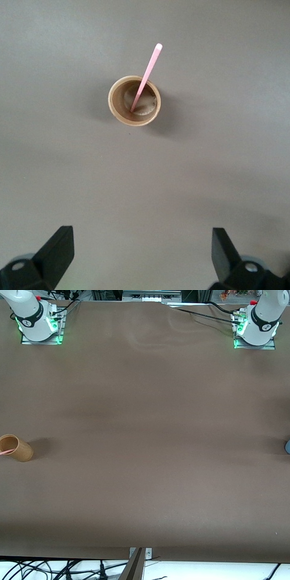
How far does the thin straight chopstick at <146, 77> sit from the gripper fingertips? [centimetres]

24.6 centimeters.

